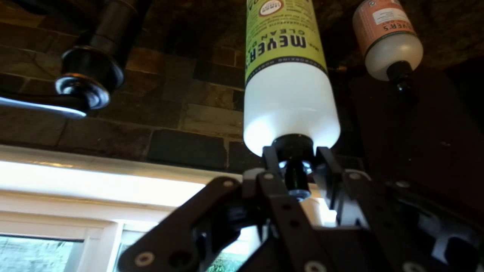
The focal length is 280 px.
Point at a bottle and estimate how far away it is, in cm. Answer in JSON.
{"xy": [289, 108], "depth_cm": 16.4}
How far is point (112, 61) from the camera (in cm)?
27.0
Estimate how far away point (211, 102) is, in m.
0.41
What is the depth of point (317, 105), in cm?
16.5
